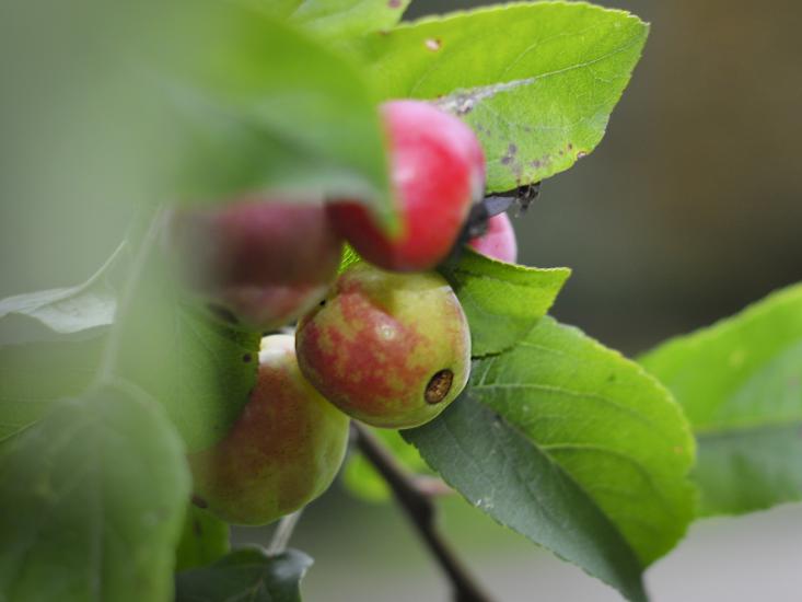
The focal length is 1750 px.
distance from camera to the small unripe apple at [272, 446] (inches)? No need to be exact. Answer in a sentence.
Answer: The camera is 11 in from the small unripe apple at [272, 446].
what is distance of the cluster of crabapples at [337, 316] to the camera
(Unit: inches) No need to be exact. Answer in a sentence.
Answer: I'd say 10 in.
What's farther from the viewpoint: the spot at pixel [117, 424] or the spot at pixel [781, 429]? Tell me briefly.
Answer: Probably the spot at pixel [781, 429].
Check: the spot at pixel [564, 124] nearer than 20 in to camera?
Answer: Yes
